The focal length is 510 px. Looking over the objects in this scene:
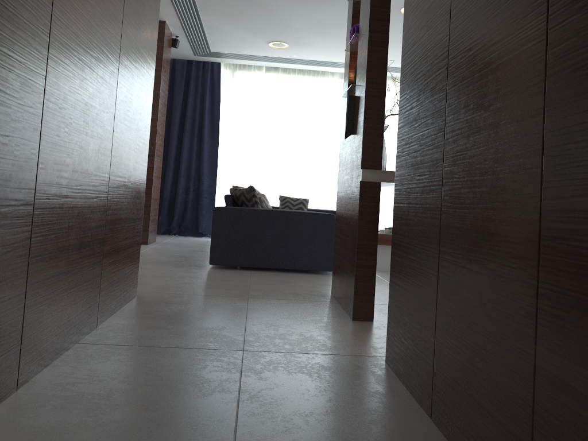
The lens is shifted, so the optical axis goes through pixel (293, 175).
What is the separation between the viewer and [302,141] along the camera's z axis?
7.56 m

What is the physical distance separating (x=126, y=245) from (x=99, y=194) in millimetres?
559

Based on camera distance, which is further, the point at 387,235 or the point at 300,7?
the point at 300,7

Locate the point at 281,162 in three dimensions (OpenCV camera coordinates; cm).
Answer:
(-18, -19, 755)

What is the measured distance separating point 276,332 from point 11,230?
4.07 feet

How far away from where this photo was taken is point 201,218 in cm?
730

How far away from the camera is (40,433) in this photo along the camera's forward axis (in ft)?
3.82

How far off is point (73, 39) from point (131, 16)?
2.39ft

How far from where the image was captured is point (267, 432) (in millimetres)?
1248

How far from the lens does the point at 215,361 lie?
1763 mm

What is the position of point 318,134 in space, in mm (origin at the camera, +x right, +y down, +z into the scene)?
(373, -606, 7572)

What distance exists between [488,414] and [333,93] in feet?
22.2

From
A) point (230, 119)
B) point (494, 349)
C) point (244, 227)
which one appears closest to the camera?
point (494, 349)

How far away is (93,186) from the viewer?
1.94 metres

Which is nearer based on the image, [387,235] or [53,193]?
[53,193]

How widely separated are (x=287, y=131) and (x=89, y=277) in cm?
570

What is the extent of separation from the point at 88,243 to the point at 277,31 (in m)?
4.47

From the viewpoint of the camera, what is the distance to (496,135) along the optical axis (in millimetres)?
1111

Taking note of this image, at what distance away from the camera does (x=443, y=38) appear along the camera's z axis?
1491 mm

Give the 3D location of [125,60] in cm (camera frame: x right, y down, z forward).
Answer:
(-75, -51, 225)

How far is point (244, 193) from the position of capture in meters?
4.31

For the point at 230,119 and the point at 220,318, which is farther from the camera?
the point at 230,119

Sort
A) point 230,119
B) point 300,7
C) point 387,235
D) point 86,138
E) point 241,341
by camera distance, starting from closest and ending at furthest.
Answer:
1. point 86,138
2. point 241,341
3. point 387,235
4. point 300,7
5. point 230,119
